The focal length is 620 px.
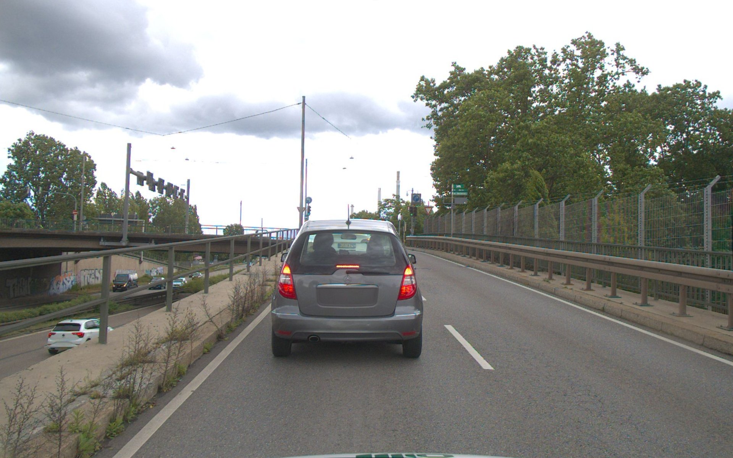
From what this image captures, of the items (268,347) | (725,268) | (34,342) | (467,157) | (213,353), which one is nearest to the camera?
(213,353)

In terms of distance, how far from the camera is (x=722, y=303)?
10151 mm

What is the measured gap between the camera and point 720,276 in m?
9.10

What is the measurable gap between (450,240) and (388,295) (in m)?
25.7

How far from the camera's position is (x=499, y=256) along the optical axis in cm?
2479

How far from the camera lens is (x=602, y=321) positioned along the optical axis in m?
10.2

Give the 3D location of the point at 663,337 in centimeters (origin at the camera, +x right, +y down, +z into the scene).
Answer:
(415, 153, 880)

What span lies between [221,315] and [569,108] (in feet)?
111

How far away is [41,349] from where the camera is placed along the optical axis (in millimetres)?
26424

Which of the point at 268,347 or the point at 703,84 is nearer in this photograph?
the point at 268,347

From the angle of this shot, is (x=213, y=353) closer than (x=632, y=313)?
Yes

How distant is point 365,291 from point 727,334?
511 cm

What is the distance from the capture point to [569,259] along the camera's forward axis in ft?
49.7

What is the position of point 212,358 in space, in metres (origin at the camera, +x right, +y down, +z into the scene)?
(-1.83, 1.44, 7.03)

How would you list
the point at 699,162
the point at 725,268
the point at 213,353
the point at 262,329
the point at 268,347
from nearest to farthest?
1. the point at 213,353
2. the point at 268,347
3. the point at 262,329
4. the point at 725,268
5. the point at 699,162

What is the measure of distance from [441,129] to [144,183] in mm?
31825

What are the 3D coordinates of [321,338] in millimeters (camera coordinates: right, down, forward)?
(-558, 1179, 6730)

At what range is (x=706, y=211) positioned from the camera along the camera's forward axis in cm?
1116

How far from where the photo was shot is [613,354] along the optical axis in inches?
298

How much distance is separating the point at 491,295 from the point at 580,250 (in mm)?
4199

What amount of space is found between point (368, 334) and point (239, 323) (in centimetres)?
318

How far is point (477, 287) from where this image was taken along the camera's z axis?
50.9ft

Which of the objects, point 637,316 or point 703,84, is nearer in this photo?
point 637,316
